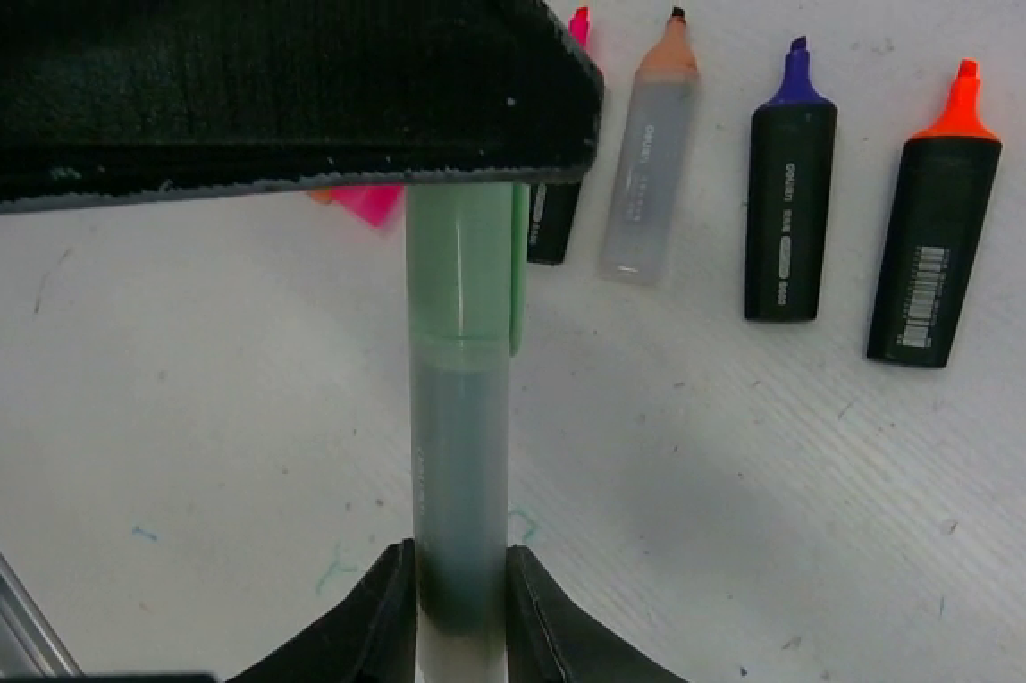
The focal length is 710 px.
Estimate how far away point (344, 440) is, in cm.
31.3
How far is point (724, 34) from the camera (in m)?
0.26
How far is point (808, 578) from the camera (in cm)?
24.8
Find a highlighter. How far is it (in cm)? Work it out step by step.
Pixel: (458, 472)
Edge pixels: (412, 451), (506, 451)
Span in the image = 506 - 412 = 94 px
Physical span ≈ 1.7 cm
Distance = focal length * physical span / span in the image = 710 * 1.7 / 94 = 12.8 cm
